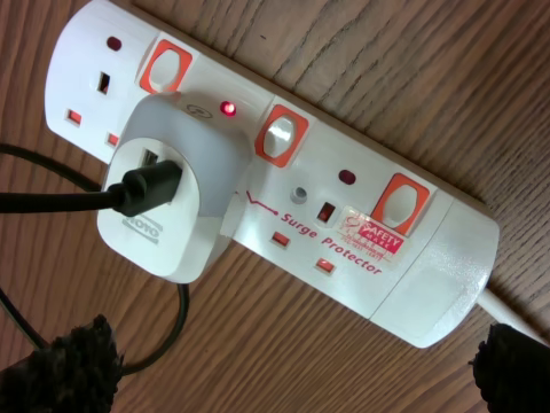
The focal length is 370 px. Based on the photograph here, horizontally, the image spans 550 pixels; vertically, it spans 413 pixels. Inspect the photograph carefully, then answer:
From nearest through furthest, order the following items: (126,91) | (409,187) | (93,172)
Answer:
(409,187) → (126,91) → (93,172)

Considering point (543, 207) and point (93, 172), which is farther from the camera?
point (93, 172)

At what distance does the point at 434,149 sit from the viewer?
152 mm

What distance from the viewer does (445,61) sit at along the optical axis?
0.139 m

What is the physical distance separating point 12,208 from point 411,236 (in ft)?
0.410

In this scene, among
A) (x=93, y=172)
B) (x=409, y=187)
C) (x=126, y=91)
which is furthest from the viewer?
(x=93, y=172)

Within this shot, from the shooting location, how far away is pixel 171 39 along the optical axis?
0.501ft

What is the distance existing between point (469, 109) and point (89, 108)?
0.160 metres

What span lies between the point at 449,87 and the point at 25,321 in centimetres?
31.3

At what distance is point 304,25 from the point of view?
15.2 cm

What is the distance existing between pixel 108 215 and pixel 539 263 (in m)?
0.178

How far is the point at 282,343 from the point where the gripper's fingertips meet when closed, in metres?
0.129

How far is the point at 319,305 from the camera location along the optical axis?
0.649 ft

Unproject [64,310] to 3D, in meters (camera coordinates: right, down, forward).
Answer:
(-0.142, 0.071, 0.265)

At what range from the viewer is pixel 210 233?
135mm

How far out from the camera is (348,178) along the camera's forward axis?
0.143 metres

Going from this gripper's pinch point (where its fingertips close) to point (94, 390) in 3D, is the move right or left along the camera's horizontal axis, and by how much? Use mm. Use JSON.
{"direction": "left", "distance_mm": 49}

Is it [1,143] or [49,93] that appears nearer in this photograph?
[49,93]

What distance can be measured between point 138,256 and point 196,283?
0.080 metres

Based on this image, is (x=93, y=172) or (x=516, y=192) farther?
(x=93, y=172)

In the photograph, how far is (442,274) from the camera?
0.142 m

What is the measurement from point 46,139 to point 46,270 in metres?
0.091

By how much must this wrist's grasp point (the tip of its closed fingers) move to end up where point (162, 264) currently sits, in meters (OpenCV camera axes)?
(-0.049, -0.013, 0.046)

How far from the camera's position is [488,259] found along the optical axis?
13.6 centimetres

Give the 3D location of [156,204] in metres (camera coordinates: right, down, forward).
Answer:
(-0.037, -0.001, 0.119)

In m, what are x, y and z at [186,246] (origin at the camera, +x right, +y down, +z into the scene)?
(-0.031, 0.014, 0.133)

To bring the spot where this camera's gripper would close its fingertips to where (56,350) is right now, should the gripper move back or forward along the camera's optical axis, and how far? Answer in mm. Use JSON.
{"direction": "back", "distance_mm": 18}
